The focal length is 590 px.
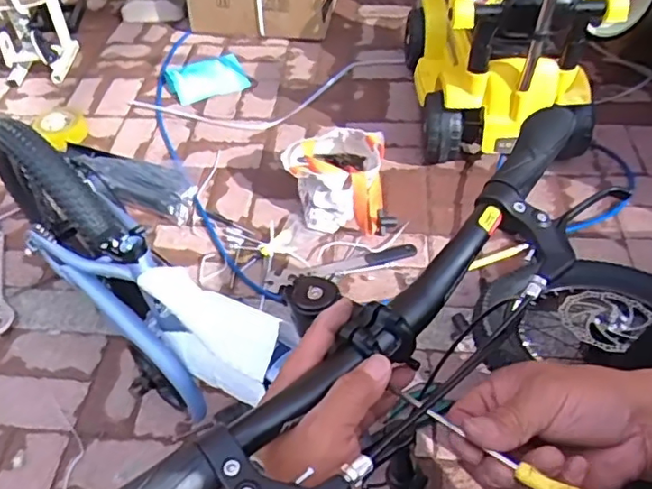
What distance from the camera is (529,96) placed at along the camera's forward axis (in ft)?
3.983

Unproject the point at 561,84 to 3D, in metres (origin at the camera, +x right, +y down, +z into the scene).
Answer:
(0.480, -0.327, 1.216)

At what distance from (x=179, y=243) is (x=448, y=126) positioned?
63.3 cm

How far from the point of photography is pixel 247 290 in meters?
1.176

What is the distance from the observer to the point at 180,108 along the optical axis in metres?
1.606

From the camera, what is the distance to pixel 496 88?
1204 millimetres

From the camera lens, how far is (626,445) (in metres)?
0.362

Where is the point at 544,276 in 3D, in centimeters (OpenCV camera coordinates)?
(15.8, 2.3, 43.0)

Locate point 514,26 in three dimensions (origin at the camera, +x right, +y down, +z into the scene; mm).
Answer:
(364, -422, 1150)

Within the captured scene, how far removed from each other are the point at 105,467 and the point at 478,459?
2.495ft

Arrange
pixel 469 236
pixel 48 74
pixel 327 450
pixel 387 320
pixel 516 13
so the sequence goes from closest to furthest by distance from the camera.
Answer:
pixel 327 450 → pixel 387 320 → pixel 469 236 → pixel 516 13 → pixel 48 74

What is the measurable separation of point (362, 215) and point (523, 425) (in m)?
0.896

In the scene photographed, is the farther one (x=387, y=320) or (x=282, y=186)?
(x=282, y=186)

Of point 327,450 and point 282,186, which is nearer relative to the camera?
point 327,450

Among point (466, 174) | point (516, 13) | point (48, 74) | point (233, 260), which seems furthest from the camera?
point (48, 74)

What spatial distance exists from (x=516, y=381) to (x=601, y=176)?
1.129 meters

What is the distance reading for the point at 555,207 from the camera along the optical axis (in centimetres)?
130.1

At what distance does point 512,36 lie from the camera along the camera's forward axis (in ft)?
3.882

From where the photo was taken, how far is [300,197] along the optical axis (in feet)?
4.311

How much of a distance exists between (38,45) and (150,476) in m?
1.739

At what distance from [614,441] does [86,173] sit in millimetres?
888

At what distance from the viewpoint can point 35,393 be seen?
1023 millimetres

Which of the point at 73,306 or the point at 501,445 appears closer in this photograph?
the point at 501,445
